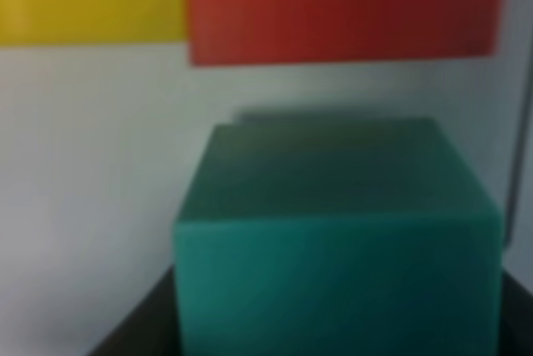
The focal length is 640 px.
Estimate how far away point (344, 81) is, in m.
0.12
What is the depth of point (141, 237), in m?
0.13
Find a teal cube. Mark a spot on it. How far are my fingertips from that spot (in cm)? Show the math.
Where the fingertips would meet: pixel (315, 272), depth: about 12.0 cm
Teal cube: pixel (340, 243), depth: about 8.6 cm
Forward = object depth - fingertip depth = 8.6 - 12.0 = -3.4 cm
Right of the fingertips: about 0.3 cm
Down from the fingertips: about -1.2 cm
Straight-line distance = sqrt(forward^2 + right^2 + down^2) = sqrt((-3.4)^2 + 0.3^2 + (-1.2)^2) = 3.6 cm
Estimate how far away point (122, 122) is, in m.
0.12
